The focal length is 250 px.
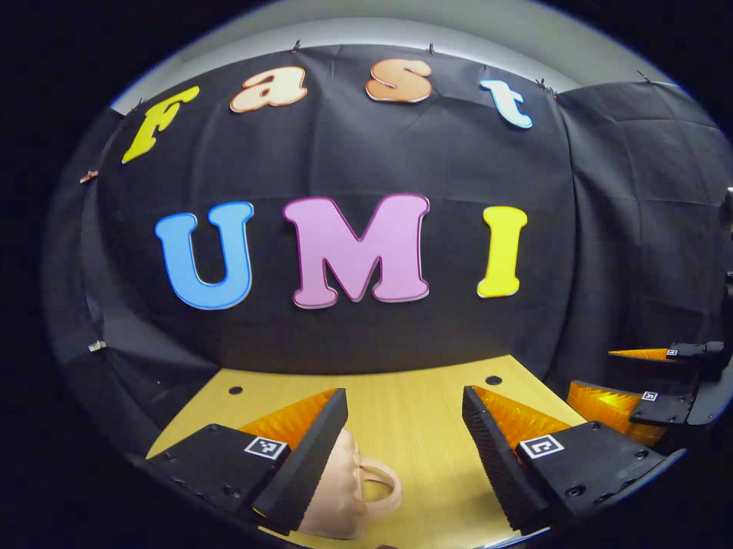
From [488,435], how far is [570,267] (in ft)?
2.441

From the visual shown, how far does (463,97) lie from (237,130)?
0.618 metres

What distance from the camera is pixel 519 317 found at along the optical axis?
1.880ft

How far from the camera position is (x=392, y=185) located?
0.515 metres

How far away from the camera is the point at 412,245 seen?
533 millimetres

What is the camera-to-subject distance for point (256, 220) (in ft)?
1.710

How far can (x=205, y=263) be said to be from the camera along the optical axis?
0.532 m

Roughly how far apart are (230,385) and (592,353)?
3.653ft

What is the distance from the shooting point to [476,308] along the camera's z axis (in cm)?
56.9

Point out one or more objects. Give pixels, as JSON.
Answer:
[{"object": "pale pink suitcase", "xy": [345, 488]}]

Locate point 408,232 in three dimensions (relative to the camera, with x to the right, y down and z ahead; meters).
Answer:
(0.091, -0.107, 0.529)

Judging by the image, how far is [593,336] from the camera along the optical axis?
1.585 feet

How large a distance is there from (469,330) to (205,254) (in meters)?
0.722

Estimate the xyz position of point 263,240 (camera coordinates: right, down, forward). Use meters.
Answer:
(-0.242, -0.089, 0.531)

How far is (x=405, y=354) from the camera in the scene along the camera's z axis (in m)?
0.591
